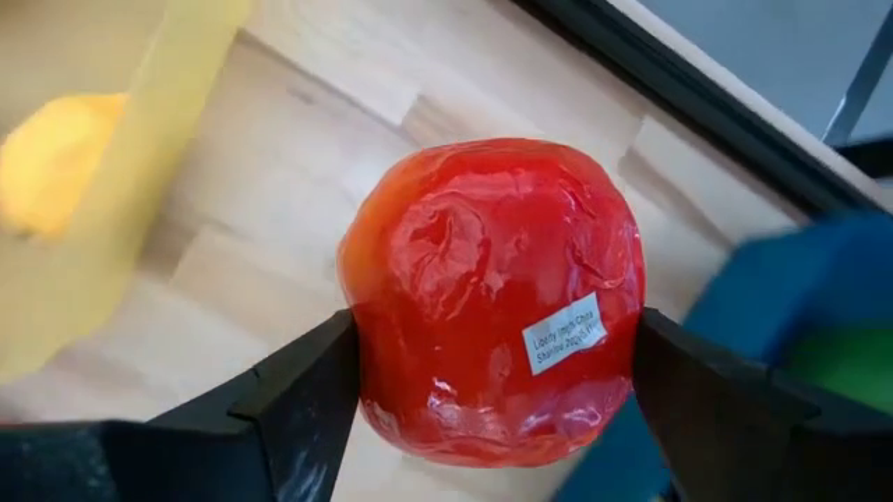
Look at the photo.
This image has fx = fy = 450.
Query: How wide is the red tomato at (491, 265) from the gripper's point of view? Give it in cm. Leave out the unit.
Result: 6.3
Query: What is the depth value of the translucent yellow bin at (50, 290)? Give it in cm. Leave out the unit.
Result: 16.3
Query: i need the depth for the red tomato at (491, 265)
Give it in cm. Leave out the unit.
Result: 8.7
